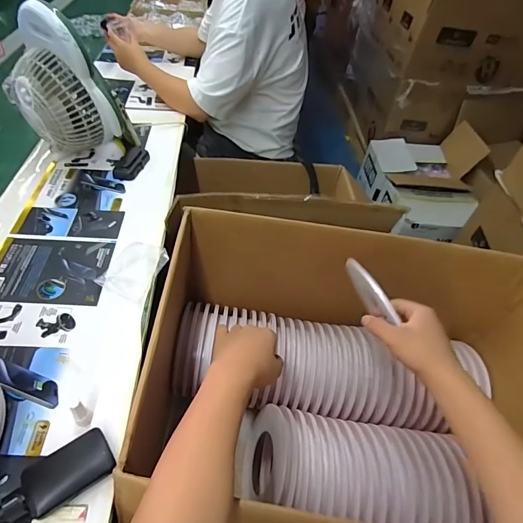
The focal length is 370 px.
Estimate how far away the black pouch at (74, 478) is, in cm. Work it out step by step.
Edge pixels: (24, 500), (109, 447)
Real span ≈ 11.2 cm
Apparent span = √((109 − 24)² + (500 − 447)²) = 100 px
Depth = focal length × real span / apparent span = 370 × 11.2 / 100 = 41.4 cm
